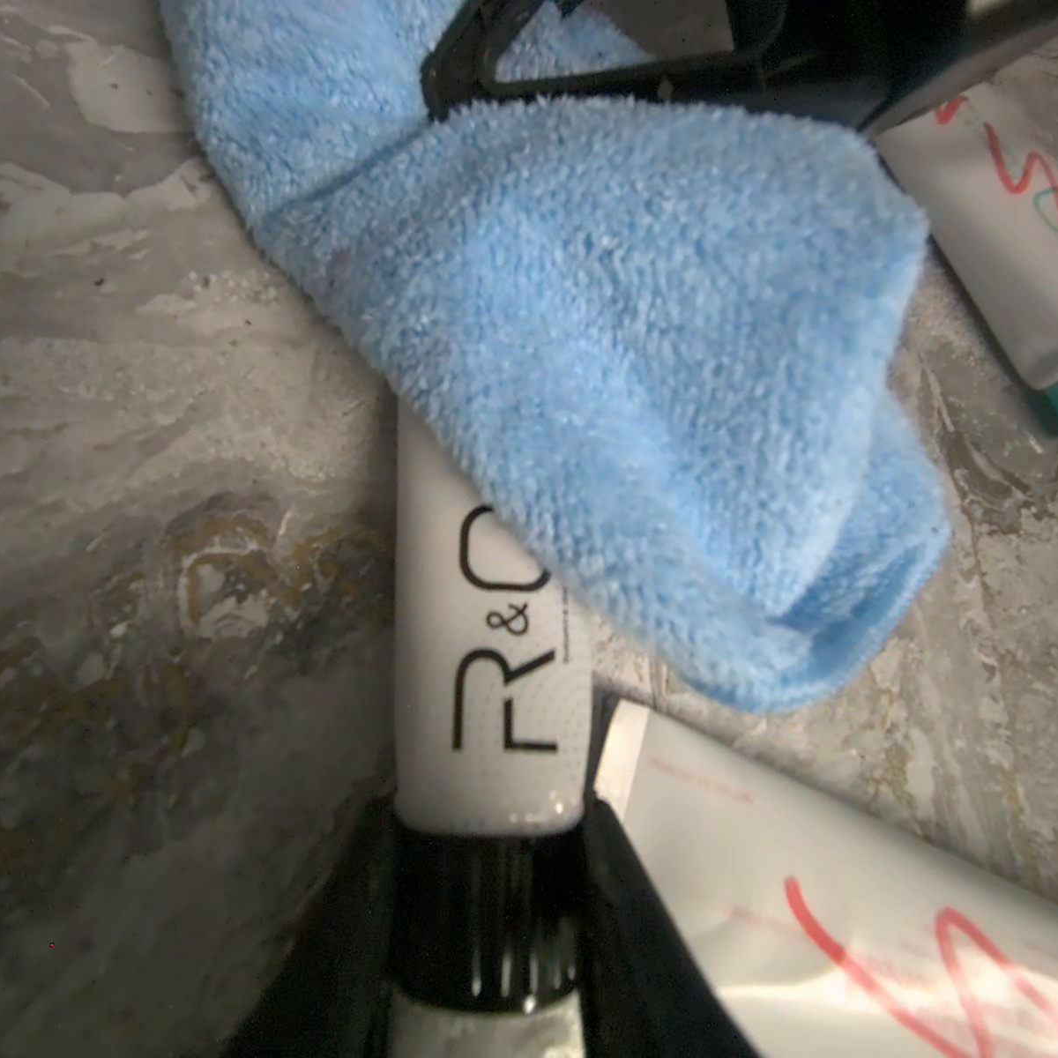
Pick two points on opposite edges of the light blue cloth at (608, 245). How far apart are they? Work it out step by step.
Physical size ≈ 6.8 cm
Edges: (420, 415), (755, 113)
Size in the image = sqrt((755 - 420)^2 + (415 - 113)^2) = 451 px
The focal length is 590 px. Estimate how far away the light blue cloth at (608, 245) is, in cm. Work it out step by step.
Depth = focal length * physical size / size in the image = 590 * 6.8 / 451 = 8.9 cm
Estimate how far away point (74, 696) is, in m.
0.100
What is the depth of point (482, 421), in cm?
8.9
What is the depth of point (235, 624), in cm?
10.9
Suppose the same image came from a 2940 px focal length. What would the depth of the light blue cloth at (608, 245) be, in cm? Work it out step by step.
Depth = focal length * physical size / size in the image = 2940 * 6.8 / 451 = 44.3 cm
